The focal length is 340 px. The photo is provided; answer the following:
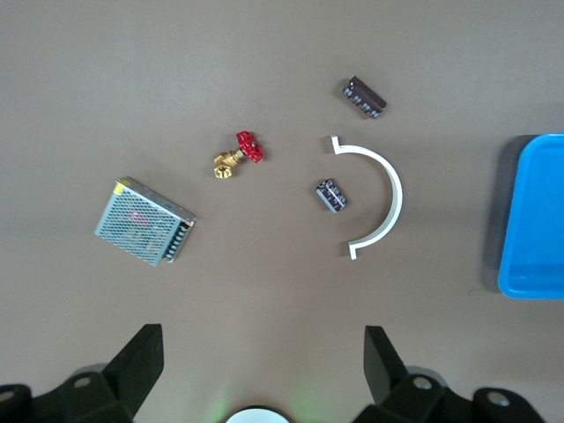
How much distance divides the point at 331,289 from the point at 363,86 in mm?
334

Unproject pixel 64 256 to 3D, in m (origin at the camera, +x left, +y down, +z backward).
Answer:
(0.387, 0.073, -0.595)

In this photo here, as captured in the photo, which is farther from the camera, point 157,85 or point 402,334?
point 402,334

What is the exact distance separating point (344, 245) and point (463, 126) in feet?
0.846

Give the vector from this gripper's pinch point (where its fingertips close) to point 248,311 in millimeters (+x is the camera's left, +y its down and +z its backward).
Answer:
(56, 111, -451)

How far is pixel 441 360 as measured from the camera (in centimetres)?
63.3

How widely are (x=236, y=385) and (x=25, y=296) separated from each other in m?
0.427

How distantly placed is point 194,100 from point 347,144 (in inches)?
9.54

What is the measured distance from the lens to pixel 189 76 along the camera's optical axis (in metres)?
0.503

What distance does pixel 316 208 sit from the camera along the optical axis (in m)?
0.556

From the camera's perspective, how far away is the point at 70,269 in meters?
0.602

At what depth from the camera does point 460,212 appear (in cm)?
54.9

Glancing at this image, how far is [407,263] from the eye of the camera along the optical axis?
578mm

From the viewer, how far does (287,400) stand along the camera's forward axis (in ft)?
2.202

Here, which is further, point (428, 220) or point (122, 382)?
point (428, 220)

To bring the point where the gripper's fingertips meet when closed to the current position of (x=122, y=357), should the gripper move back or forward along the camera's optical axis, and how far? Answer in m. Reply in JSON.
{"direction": "back", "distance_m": 0.044}

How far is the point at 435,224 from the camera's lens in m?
0.556

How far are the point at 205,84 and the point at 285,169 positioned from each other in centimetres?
17.4

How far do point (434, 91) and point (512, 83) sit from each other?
0.367 feet

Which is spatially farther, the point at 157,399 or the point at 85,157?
the point at 157,399

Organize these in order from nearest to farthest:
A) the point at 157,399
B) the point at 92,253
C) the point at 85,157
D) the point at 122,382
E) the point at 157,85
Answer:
the point at 122,382
the point at 157,85
the point at 85,157
the point at 92,253
the point at 157,399

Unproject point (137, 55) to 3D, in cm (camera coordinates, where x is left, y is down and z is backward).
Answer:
(21.7, -23.5, -49.7)

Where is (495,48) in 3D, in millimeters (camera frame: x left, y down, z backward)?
(-298, -237, -479)

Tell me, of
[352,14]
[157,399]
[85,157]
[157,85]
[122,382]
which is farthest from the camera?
[157,399]

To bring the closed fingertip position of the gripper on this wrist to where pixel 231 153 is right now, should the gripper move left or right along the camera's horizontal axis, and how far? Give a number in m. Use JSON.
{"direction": "left", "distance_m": 0.069}

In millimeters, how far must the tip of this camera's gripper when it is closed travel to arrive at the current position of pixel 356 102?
407

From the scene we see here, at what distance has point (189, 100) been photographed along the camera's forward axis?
1.684ft
